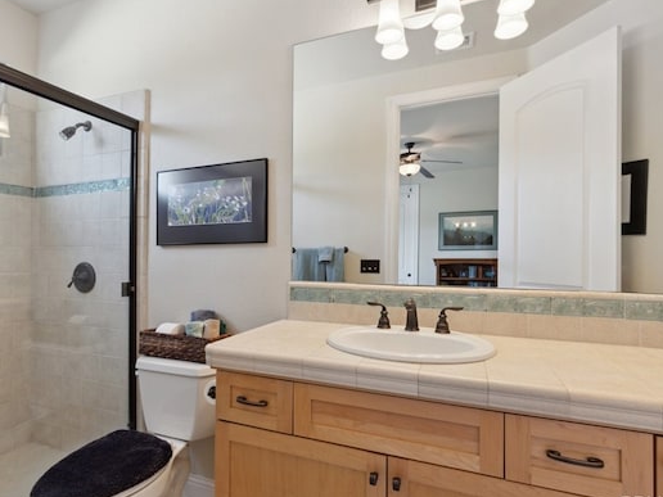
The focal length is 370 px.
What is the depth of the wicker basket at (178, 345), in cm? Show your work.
Edge pixels: (139, 332), (222, 339)
Real span ≈ 36.1 cm
Span in the image = √((222 − 139)² + (339 − 332)²) = 83 px
Distance from the camera = focal length × real span / span in the image = 370 × 36.1 / 83 = 160.9 cm
